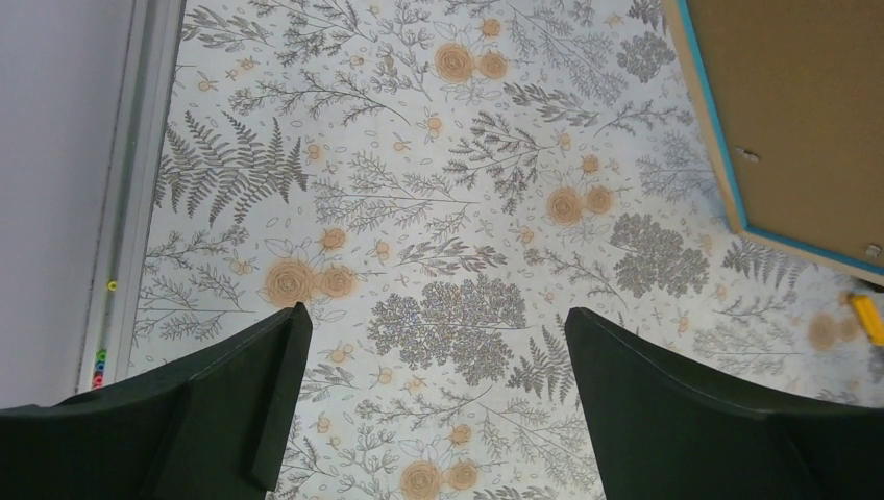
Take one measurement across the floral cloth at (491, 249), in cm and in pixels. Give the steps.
Actual span: about 64.6 cm
Endpoints: (148, 249), (768, 249)
Apparent span = 768 - 148 = 620 px
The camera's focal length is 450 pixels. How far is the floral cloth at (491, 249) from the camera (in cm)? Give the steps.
Depth = focal length * actual span / apparent span = 450 * 64.6 / 620 = 46.9 cm
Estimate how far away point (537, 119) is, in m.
0.460
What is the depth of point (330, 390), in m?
0.404
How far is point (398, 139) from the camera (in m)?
0.427
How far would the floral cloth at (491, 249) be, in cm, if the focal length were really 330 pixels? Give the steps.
Depth = focal length * actual span / apparent span = 330 * 64.6 / 620 = 34.4 cm
